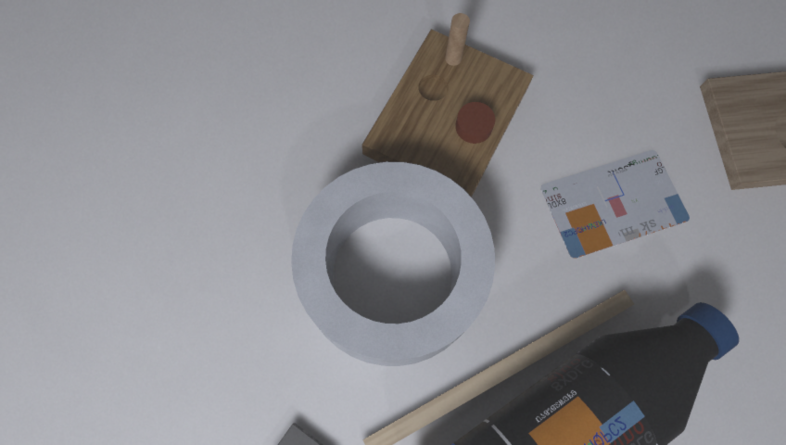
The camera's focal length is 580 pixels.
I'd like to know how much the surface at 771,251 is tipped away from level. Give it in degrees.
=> About 0 deg.
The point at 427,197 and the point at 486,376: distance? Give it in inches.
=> About 4.4 inches.
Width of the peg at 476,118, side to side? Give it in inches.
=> About 1.0 inches.
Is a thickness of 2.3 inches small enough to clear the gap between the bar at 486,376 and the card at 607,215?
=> No.
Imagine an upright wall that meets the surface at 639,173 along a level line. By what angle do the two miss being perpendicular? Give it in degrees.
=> About 0 deg.
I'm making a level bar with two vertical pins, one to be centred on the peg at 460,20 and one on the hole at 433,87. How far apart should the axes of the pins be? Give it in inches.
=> About 1.1 inches.
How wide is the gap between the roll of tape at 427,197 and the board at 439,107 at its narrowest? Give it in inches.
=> About 0.3 inches.
